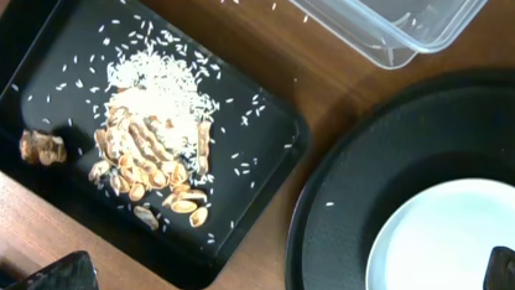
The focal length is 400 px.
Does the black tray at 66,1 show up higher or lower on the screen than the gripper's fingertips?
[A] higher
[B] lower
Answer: [A]
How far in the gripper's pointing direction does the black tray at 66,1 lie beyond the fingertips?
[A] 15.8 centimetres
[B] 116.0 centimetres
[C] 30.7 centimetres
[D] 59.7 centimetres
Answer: [C]
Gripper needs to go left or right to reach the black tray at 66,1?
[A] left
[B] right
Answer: [A]
